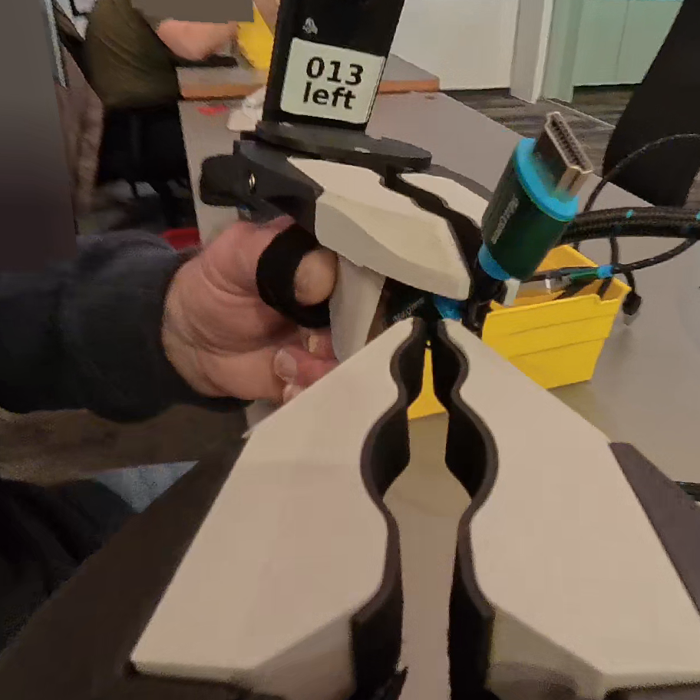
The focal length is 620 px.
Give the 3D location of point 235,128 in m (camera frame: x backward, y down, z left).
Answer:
(-1.522, -0.509, 0.249)

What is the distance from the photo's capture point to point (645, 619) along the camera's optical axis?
2.51 inches

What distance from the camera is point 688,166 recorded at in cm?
118.6

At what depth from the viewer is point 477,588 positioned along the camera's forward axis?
70mm

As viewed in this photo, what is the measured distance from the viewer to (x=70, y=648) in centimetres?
6.8

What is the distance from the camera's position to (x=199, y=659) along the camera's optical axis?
6.5cm

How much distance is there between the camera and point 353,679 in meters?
0.071

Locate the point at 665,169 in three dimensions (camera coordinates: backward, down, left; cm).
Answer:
(-126.4, -38.1, -68.0)

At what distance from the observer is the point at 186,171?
2.361 meters

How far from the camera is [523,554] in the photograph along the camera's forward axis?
7.3 centimetres

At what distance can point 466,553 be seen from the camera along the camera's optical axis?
7.4 cm
